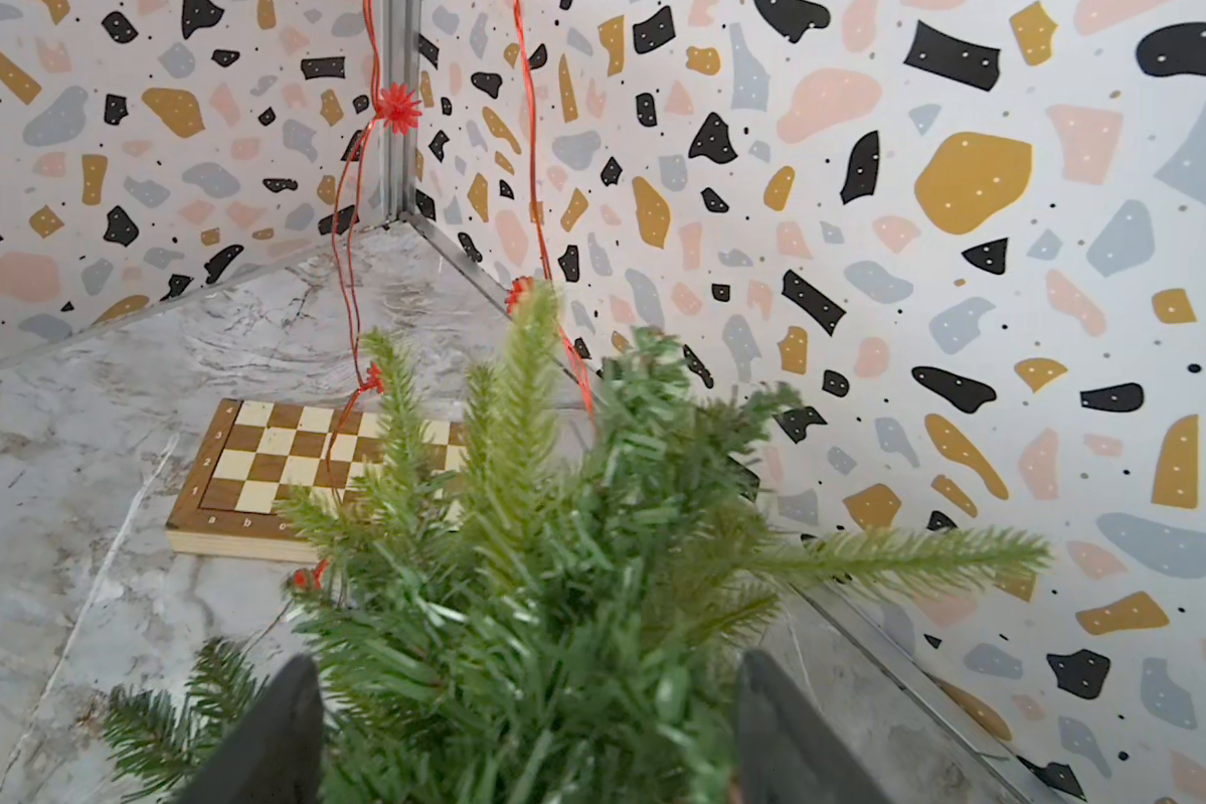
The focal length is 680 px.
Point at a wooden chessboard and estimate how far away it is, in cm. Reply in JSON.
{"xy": [273, 447], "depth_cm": 55.5}
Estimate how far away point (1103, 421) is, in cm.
40.8
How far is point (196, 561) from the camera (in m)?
0.509
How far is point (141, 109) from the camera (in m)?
0.653
